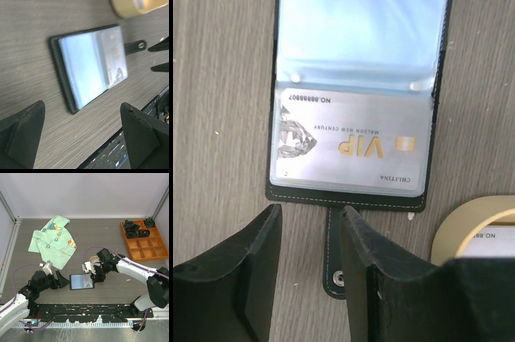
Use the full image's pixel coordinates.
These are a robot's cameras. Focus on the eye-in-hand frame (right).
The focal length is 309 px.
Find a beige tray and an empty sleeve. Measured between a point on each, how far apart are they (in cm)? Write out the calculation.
Beige tray: at (451, 235), depth: about 17.2 cm
Empty sleeve: at (358, 43), depth: about 18.0 cm
Offset across the image: about 12.2 cm
Depth offset = 18.0 - 17.2 = 0.8 cm
Distance = sqrt(offset across the image^2 + depth offset^2) = sqrt(12.2^2 + 0.8^2) = 12.2 cm
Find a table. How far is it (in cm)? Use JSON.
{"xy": [195, 142], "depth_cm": 20.3}
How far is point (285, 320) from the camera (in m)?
0.217
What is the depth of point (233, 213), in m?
0.208
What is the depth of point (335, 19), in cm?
17.8
